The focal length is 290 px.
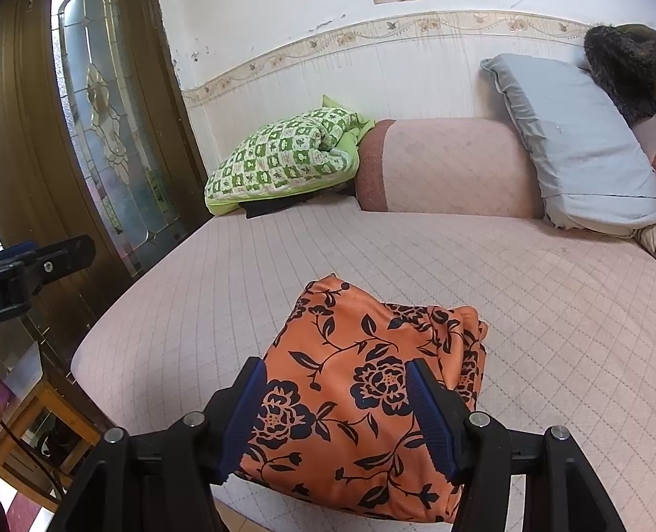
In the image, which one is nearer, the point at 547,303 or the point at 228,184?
the point at 547,303

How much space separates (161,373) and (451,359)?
1.371ft

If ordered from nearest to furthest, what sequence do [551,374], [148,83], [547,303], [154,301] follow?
[551,374] → [547,303] → [154,301] → [148,83]

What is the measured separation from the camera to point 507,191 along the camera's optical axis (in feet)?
1.963

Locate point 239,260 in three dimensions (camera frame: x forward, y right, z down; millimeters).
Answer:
(659, -206, -13)

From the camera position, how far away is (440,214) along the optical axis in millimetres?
671

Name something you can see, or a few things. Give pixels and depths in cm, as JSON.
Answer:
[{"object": "pink quilted bed", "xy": [542, 301], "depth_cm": 35.5}]

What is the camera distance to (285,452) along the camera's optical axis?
21.3 cm

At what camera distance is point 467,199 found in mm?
656

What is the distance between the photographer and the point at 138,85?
0.902m

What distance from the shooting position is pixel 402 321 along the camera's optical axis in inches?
12.22

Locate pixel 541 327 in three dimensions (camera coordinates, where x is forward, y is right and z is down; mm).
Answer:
(318, 295, 80)

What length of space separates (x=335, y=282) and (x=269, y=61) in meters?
1.069

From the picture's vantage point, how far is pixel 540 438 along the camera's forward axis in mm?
59

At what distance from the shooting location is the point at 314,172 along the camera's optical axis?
2.280ft

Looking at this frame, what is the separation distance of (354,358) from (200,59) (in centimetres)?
149.3

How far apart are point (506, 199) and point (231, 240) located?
725 millimetres

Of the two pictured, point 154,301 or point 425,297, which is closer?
point 425,297
